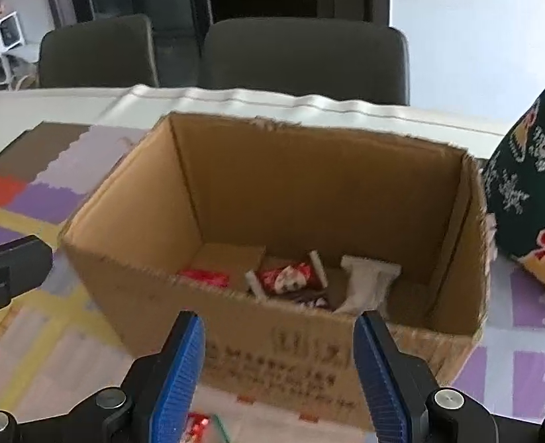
Q: What distance separates point <34, 120> from the cardboard box at <273, 351> in inches? Return JSON.
A: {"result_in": 29.8}
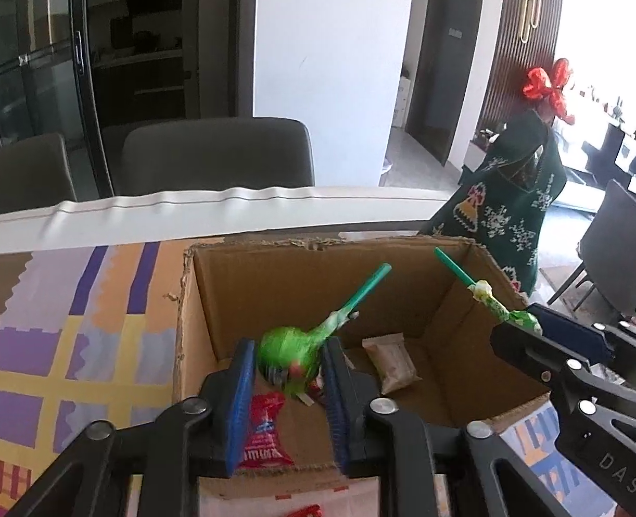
Q: What distance separates point <394, 125> from the open cardboard box at <234, 269> in inches? Return JSON.
A: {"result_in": 141.9}
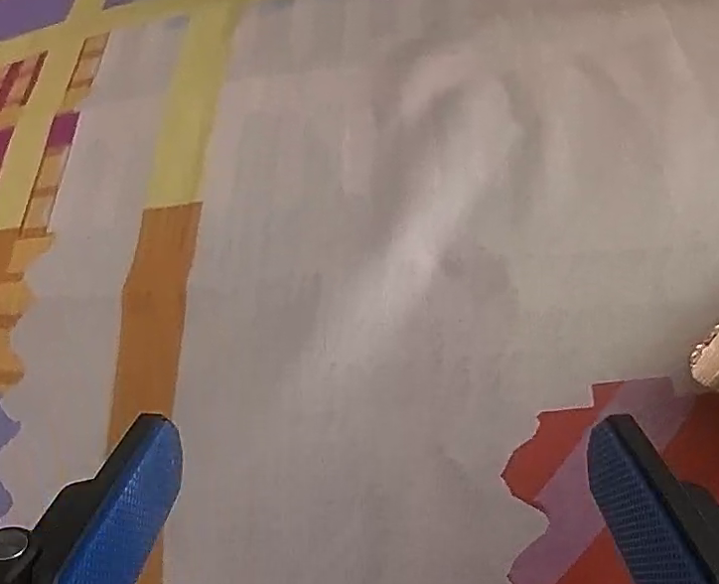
Q: What distance separates the tablecloth at <392, 181> from point <54, 365> in inches? Return JSON.
A: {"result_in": 5.3}
